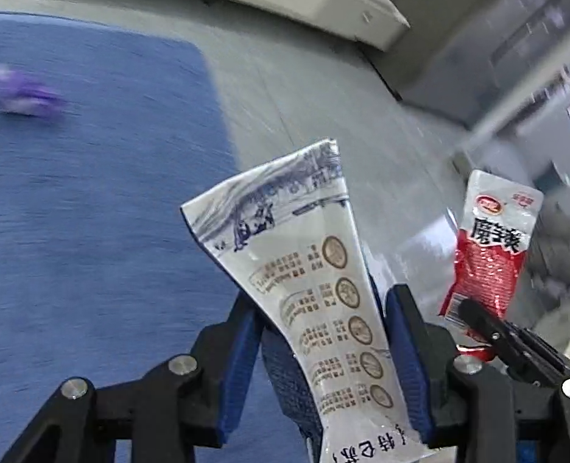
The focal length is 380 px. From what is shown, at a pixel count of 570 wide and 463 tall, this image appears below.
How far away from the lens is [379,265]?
115.1 cm

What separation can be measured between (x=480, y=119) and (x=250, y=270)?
294.9cm

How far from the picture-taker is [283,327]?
108mm

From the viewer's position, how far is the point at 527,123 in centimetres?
304.7

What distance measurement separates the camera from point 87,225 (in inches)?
9.97

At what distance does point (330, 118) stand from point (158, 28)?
784 millimetres

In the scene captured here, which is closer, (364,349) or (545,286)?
(364,349)

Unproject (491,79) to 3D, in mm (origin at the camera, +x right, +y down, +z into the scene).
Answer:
(1361, -995, 2056)

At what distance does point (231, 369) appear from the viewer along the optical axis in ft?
0.272

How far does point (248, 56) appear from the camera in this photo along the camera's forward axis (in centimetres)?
139.1

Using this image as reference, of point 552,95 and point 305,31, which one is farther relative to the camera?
point 552,95

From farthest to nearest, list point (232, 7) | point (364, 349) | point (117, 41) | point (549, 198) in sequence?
point (549, 198) → point (232, 7) → point (117, 41) → point (364, 349)

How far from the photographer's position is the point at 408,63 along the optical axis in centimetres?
186.9

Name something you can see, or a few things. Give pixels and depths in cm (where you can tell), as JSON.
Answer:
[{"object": "blue rug", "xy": [26, 243], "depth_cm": 21.8}, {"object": "wrapper", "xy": [492, 249]}]

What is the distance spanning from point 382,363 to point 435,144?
82.61 inches

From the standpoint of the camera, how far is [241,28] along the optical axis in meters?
1.491

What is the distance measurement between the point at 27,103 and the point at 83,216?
0.113 m

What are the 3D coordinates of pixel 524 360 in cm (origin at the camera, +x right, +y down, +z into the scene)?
(14.5, 8.5, 18.8)
